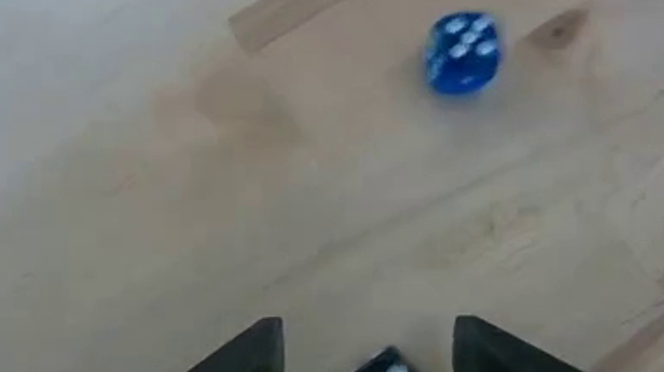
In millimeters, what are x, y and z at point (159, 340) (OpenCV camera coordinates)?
(-37, 33, 117)

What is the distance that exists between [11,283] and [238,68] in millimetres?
71

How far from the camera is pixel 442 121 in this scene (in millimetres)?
134

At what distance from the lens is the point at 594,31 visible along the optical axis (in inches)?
5.62

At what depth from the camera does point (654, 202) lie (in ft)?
0.431

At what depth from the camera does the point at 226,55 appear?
13.6 centimetres

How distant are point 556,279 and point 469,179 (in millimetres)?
30

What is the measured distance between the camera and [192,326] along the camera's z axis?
11.8cm

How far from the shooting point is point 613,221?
13.0 centimetres

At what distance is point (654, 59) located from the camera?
0.142m

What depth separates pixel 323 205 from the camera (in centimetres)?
12.7

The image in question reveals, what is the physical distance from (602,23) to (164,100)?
0.109 metres

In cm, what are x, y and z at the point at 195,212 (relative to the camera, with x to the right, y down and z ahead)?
(-3.1, 0.6, 12.5)

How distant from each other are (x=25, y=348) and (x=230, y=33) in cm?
8.6

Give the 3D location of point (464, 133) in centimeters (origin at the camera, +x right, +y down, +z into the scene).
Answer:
(3.1, -1.2, 13.4)

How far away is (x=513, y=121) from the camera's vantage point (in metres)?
0.135

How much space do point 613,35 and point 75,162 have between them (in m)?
0.133
